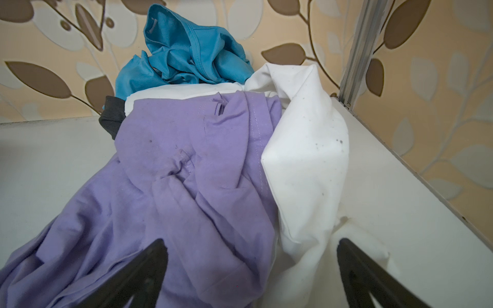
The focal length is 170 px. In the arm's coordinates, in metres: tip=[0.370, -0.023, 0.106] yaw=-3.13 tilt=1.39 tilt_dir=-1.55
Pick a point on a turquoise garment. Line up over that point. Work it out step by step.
Turquoise garment: pixel (197, 54)
Going straight down, the gripper lands at: (250, 278)
Gap right in the picture ~ -0.084 m
Gap up in the picture ~ 0.275 m
Picture right, in the arm's axes = (cos(yaw), sin(yaw)) = (cos(-3.13), sin(-3.13)) = (-1.000, -0.012)
Picture up, in the arm's axes = (-sin(yaw), cos(yaw)) = (0.012, -1.000)
Move = gap right * picture right + gap up * picture up = -0.084 * (-1.000, -0.012) + 0.275 * (0.012, -1.000) = (0.087, -0.274) m
New position = tip + move = (0.370, -0.023) + (0.087, -0.274) = (0.457, -0.297) m
Length of the move = sqrt(0.087**2 + (-0.274)**2) = 0.287 m
Lined up before the move (within 0.02 m)? 0.287 >= 0.02, so no
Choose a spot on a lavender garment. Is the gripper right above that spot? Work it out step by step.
Lavender garment: pixel (180, 187)
Going straight down, the gripper lands at: (250, 278)
Gap right in the picture ~ -0.061 m
Gap up in the picture ~ 0.060 m
Picture right, in the arm's axes = (cos(yaw), sin(yaw)) = (cos(-3.13), sin(-3.13)) = (-1.000, -0.012)
Picture up, in the arm's axes = (-sin(yaw), cos(yaw)) = (0.012, -1.000)
Move = gap right * picture right + gap up * picture up = -0.061 * (-1.000, -0.012) + 0.060 * (0.012, -1.000) = (0.062, -0.059) m
New position = tip + move = (0.370, -0.023) + (0.062, -0.059) = (0.432, -0.082) m
Length of the move = sqrt(0.062**2 + (-0.059)**2) = 0.086 m
Lined up (within 0.02 m)? 0.086 >= 0.02, so no
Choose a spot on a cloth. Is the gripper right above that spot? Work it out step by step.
Cloth: pixel (112, 118)
Going straight down, the gripper lands at: (250, 278)
Gap right in the picture ~ -0.211 m
Gap up in the picture ~ 0.194 m
Picture right, in the arm's axes = (cos(yaw), sin(yaw)) = (cos(-3.13), sin(-3.13)) = (-1.000, -0.012)
Picture up, in the arm's axes = (-sin(yaw), cos(yaw)) = (0.012, -1.000)
Move = gap right * picture right + gap up * picture up = -0.211 * (-1.000, -0.012) + 0.194 * (0.012, -1.000) = (0.213, -0.191) m
New position = tip + move = (0.370, -0.023) + (0.213, -0.191) = (0.583, -0.214) m
Length of the move = sqrt(0.213**2 + (-0.191)**2) = 0.286 m
Lined up (within 0.02 m)? 0.286 >= 0.02, so no
